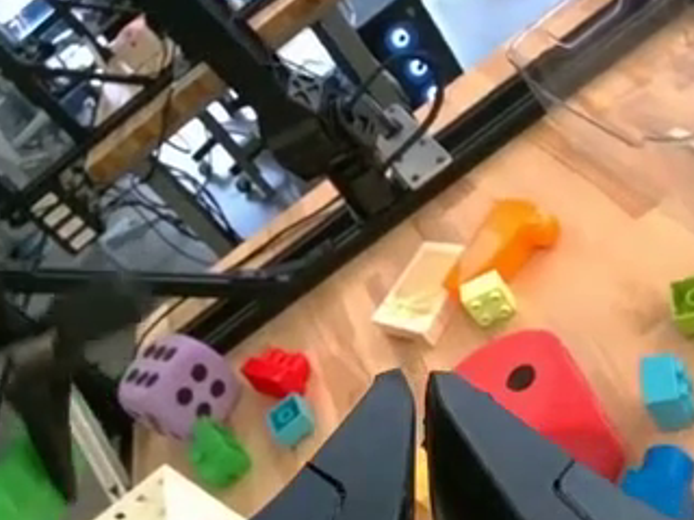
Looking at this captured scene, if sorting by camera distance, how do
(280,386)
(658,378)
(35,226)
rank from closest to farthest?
1. (658,378)
2. (280,386)
3. (35,226)

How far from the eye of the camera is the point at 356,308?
672mm

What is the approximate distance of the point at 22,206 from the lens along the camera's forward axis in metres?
1.803

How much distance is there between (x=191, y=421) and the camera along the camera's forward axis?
0.643m

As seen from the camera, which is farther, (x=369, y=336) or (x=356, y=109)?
(x=356, y=109)

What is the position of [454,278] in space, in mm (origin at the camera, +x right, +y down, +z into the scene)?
(88, 15, 577)

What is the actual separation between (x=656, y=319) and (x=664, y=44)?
0.329m

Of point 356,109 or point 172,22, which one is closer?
point 172,22

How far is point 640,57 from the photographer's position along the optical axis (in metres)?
0.675

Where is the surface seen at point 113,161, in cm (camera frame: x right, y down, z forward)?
(-54.4, -22.9, 167.7)

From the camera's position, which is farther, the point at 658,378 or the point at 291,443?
the point at 291,443

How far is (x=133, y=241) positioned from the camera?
2.164 meters

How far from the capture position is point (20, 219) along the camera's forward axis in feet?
5.956

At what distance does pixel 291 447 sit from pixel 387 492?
1.776 feet

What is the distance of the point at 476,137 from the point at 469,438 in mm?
671

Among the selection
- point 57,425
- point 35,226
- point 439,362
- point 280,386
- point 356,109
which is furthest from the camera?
point 35,226

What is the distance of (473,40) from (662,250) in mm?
2560

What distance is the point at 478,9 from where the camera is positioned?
10.121ft

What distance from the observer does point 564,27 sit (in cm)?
76.6

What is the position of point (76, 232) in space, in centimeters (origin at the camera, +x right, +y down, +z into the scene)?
(-69.4, -6.8, 183.9)

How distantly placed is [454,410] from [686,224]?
1.558 ft

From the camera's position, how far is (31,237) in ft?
5.942

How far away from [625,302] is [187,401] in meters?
0.387
